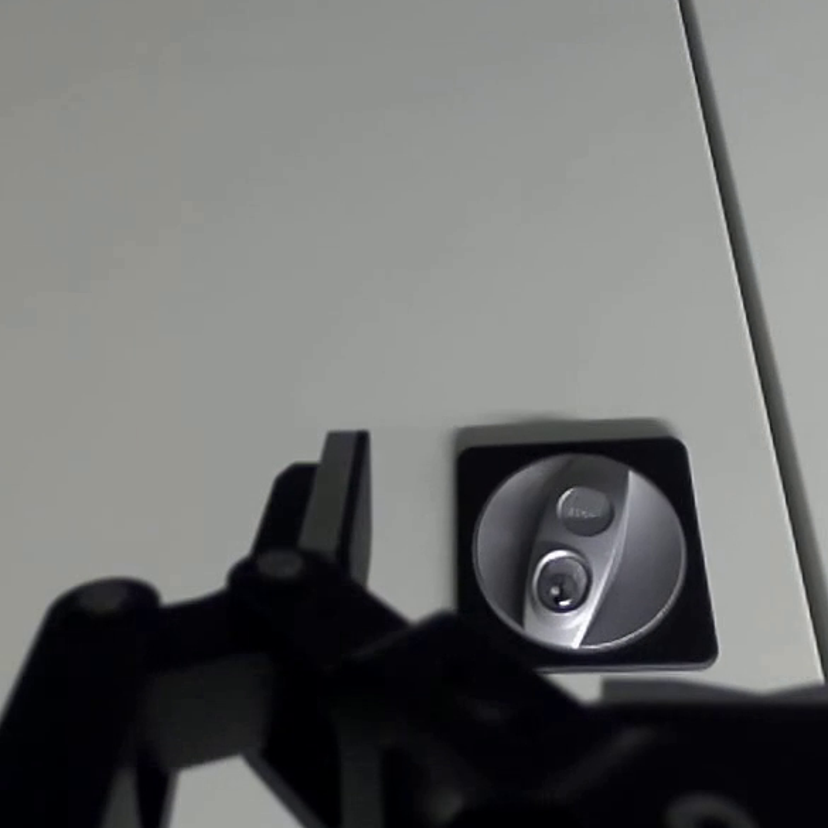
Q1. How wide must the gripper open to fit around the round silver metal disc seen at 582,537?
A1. Roughly 7.4 cm

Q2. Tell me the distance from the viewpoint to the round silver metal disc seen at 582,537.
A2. Roughly 33.7 cm

